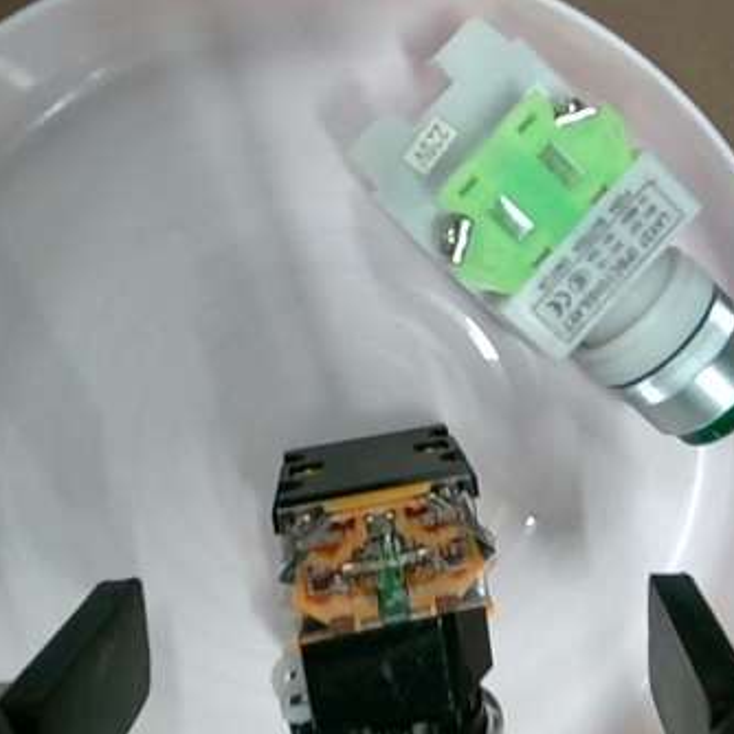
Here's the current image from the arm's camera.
In a straight line, how far is the plate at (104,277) from the fingertips?
A. 21mm B. 81mm C. 41mm
Answer:
B.
